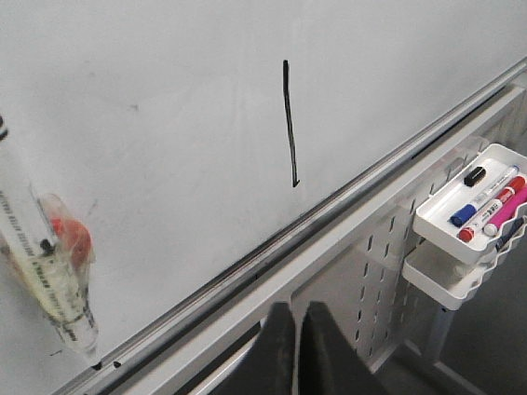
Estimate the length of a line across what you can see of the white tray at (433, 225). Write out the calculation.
True size ≈ 9.2 cm
Edges: (455, 176), (510, 225)
Size in pixels = √((510 - 455)² + (225 - 176)²) = 74 px
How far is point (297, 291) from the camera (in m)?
0.40
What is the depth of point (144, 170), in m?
0.21
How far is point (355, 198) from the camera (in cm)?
39.4
